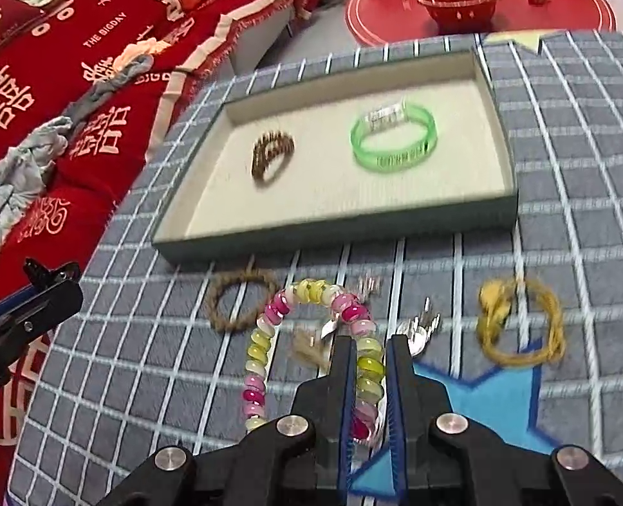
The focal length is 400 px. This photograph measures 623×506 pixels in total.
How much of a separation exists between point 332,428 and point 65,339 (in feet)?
1.269

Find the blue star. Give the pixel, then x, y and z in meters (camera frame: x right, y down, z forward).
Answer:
(481, 409), at (0.087, 0.083, 0.182)

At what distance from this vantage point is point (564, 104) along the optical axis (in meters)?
0.288

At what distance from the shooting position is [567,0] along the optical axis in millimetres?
642

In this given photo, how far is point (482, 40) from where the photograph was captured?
0.400 metres

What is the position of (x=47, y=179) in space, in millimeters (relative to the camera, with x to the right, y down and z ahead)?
(-763, -203, 935)

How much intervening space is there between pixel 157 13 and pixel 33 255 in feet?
5.102

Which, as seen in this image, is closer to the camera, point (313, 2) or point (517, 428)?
point (517, 428)

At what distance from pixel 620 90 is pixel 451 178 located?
21.5cm

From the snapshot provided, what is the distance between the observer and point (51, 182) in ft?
3.075

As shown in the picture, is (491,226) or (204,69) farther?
(204,69)

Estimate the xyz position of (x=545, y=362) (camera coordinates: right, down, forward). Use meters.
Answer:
(0.124, 0.060, 0.181)

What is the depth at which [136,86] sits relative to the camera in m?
1.105

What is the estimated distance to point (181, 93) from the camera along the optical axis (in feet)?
3.745

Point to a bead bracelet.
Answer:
(275,325)

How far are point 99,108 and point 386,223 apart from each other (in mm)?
1237

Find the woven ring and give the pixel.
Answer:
(240, 303)

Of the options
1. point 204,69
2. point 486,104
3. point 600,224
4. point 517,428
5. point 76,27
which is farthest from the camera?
point 76,27

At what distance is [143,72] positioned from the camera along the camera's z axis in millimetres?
1157

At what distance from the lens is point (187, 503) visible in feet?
0.192
